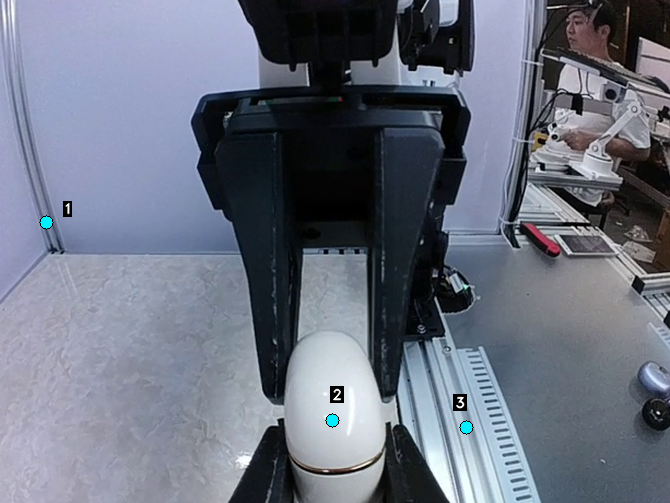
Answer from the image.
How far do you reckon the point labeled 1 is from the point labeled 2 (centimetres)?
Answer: 94.0 centimeters
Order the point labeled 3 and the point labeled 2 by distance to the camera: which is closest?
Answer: The point labeled 2
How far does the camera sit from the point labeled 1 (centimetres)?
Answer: 72.4 centimeters
